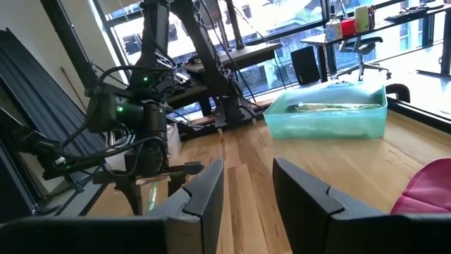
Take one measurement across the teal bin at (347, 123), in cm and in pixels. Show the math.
True size ≈ 26.1 cm
Edge pixels: (265, 111), (386, 109)
Size in pixels = √((386 - 265)² + (111 - 109)²) = 121 px
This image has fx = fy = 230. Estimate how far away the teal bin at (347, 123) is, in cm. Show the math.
Depth = focal length × true size / size in pixels = 230 × 26.1 / 121 = 49.6 cm
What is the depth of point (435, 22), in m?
3.375
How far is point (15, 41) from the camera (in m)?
2.429
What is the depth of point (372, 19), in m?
2.085
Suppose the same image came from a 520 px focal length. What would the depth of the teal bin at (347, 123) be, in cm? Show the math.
Depth = focal length × true size / size in pixels = 520 × 26.1 / 121 = 112.2 cm
